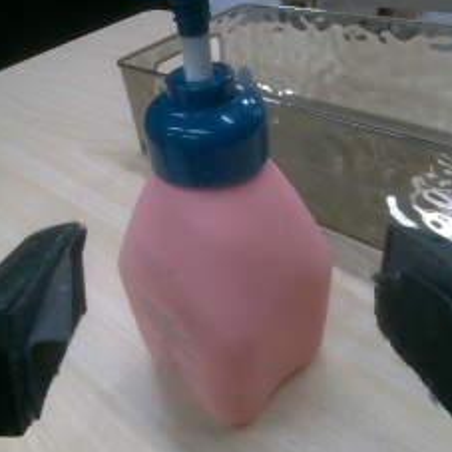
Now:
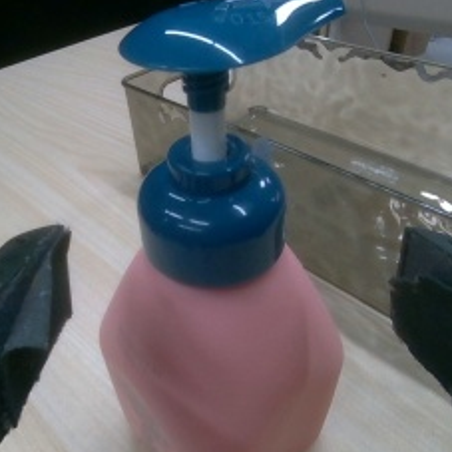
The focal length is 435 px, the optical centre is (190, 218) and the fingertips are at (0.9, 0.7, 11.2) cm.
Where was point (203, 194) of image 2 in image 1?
[197, 109]
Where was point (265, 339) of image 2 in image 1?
[259, 235]
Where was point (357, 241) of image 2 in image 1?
[344, 184]
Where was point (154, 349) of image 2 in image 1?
[167, 251]
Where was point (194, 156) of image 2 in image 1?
[186, 78]
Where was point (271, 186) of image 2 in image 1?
[254, 104]
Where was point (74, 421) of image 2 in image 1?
[100, 359]
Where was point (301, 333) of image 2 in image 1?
[291, 232]
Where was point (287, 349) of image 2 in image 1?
[280, 245]
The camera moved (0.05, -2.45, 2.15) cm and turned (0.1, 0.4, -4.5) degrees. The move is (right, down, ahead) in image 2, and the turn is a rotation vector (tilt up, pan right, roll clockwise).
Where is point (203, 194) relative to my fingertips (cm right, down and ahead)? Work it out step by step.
Same point in image 1: (197, 109)
Lens distortion: small
With the camera's turn undone = (197, 109) rotated by (-0.1, -0.4, 4.5) degrees = (202, 111)
Parallax in y = 111 - 194 = -83 px
Pixels from centre = 111 - 218 = -107 px
Depth = (focal length × move down - pixels from centre × move ahead) / parallax = (435 × (-2.45) - (-107) × 2.15) / (-83) = (-1065.75 - (-230.05)) / (-83) = -835.7 / (-83) = 10.1 cm
Right of the camera = (x - centre x) × depth / focal length = (203 - 190) × 10.1 / 435 = 0.3 cm
Down from the camera = (y - centre y) × depth / focal length = (194 - 218) × 10.1 / 435 = -0.6 cm
From the fingertips = (right, down, depth) - fingertips = (0.3, -0.6, 10.1) - (0.9, 0.7, 11.2) = (-0.6, -1.3, -1.1) cm
Would closing now pinch that exact spot? maybe
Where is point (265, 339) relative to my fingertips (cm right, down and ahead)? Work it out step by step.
Same point in image 1: (259, 235)
Lens distortion: small
With the camera's turn undone = (259, 235) rotated by (-0.1, -0.4, 4.5) degrees = (254, 241)
Parallax in y = 241 - 339 = -98 px
Pixels from centre = 241 - 218 = 23 px
Depth = (focal length × move down - pixels from centre × move ahead) / parallax = (435 × (-2.45) - 23 × 2.15) / (-98) = (-1065.75 - 49.45) / (-98) = -1115.2 / (-98) = 11.4 cm
Right of the camera = (x - centre x) × depth / focal length = (265 - 190) × 11.4 / 435 = 2.0 cm
Down from the camera = (y - centre y) × depth / focal length = (339 - 218) × 11.4 / 435 = 3.2 cm
From the fingertips = (right, down, depth) - fingertips = (2.0, 3.2, 11.4) - (0.9, 0.7, 11.2) = (1.1, 2.5, 0.2) cm
Would closing now pinch that exact spot? no
